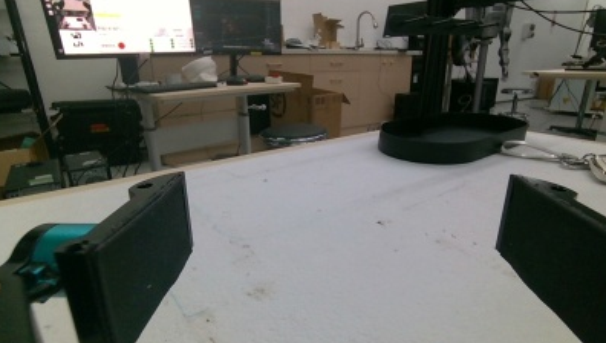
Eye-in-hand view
- How far back from the lens is the worktop at (354, 239)? No need to be exact.
- 11 in
- Find the depth of the spot at pixel (553, 339). No need to be exact.
- 7 in
- Find the distance between the spot at pixel (195, 120) and the camera. No need to be exact.
- 75 in
- When you look at this photo, can you tell me which of the two, the spot at pixel (225, 40) or the spot at pixel (351, 244), is positioned farther away from the camera that took it?
- The spot at pixel (225, 40)
- how far away is the spot at pixel (556, 336) from the camera in this shot
No need to be exact.
- 7 in
- distance from camera to the spot at pixel (363, 138)? No need to be exact.
- 25 in
- If you measured straight from the spot at pixel (225, 40) to the worktop at (354, 239) with a ruler, what would you get? No need to be exact.
- 64 in
